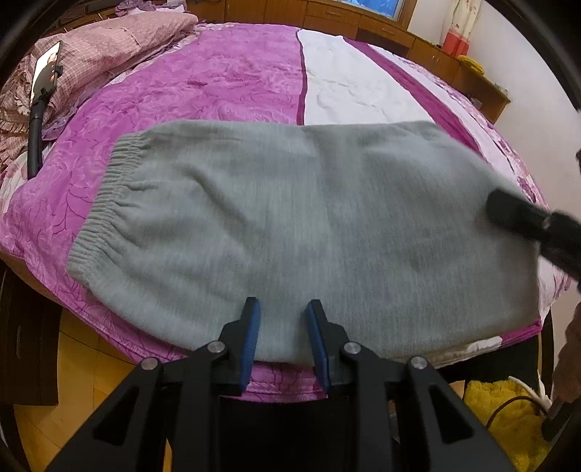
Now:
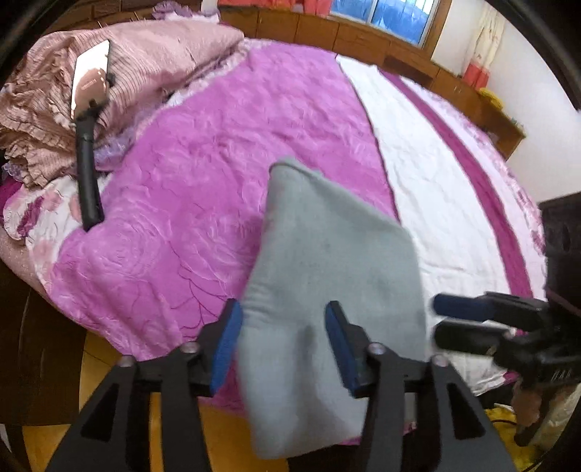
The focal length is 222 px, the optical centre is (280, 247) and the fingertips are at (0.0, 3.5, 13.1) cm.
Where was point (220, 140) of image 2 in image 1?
[140, 98]
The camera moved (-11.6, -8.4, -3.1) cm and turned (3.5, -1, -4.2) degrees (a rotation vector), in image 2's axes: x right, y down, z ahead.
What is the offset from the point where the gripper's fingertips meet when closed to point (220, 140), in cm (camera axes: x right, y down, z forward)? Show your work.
Match in image 1: (140, 98)
Lens distortion: too large to triangulate
Estimated depth ≈ 28.6 cm
Right of the camera ≈ -8.6 cm
Down from the camera ≈ -15.5 cm
Offset = (right, down, depth) − fingertips = (-8.6, -15.5, 28.6) − (0.0, 3.5, 13.1) = (-8.6, -19.0, 15.5) cm
If I closed now, would that point be between the fingertips? no
